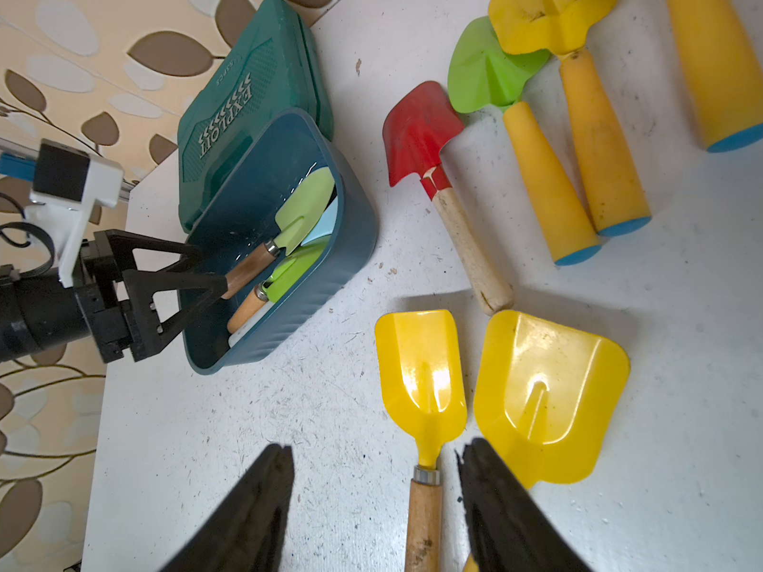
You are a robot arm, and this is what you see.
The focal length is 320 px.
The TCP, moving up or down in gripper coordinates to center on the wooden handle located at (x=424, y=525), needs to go 5.5 inches down.
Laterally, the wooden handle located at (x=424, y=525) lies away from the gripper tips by 1.4 inches right.
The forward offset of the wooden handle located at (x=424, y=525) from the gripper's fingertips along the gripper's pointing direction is 2.3 inches.
